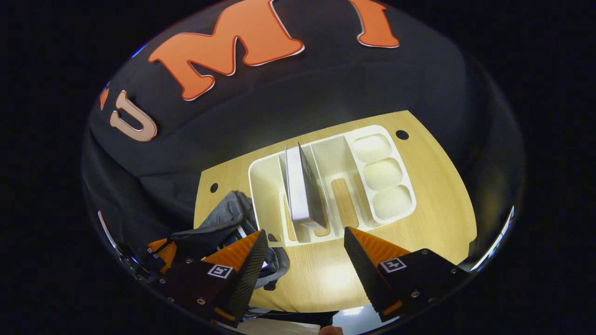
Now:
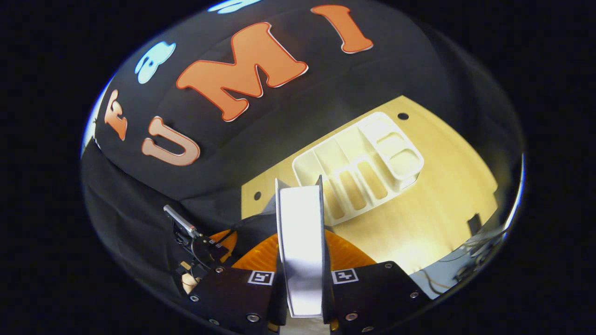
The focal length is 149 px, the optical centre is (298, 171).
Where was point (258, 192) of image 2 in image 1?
[215, 184]
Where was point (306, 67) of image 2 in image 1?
[302, 47]
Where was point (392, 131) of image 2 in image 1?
[389, 154]
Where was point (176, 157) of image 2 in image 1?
[135, 133]
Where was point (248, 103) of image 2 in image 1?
[214, 81]
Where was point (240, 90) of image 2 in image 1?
[209, 64]
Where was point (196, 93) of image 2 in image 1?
[162, 66]
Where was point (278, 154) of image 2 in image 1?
[243, 146]
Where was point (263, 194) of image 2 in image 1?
[220, 188]
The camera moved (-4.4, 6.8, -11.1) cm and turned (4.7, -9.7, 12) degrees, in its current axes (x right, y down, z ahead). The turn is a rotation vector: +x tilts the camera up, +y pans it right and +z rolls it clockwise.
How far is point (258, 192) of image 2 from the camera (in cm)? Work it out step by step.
In image 1: (215, 184)
Lens distortion: too large to triangulate
Depth ~ 80.0 cm
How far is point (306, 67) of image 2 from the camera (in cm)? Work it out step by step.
In image 1: (302, 47)
Lens distortion: too large to triangulate
Depth ~ 37.2 cm
